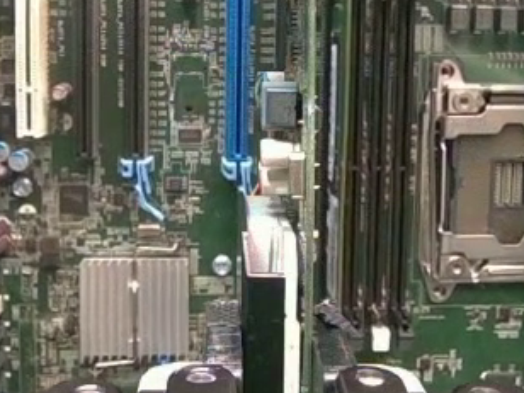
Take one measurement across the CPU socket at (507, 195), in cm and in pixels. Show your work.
Real size ≈ 8.3 cm
Edges: (507, 84), (507, 281)
Size in the image = 281 − 84 = 197 px
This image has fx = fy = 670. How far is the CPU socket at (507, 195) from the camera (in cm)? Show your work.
Distance from the camera = focal length × real size ÷ size in the image = 670 × 8.3 ÷ 197 = 28.2 cm
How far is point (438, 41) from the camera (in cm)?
27.7
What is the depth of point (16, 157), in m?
0.267
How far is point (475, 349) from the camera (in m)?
0.289
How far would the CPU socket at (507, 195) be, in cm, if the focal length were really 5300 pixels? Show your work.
Distance from the camera = focal length × real size ÷ size in the image = 5300 × 8.3 ÷ 197 = 223.3 cm
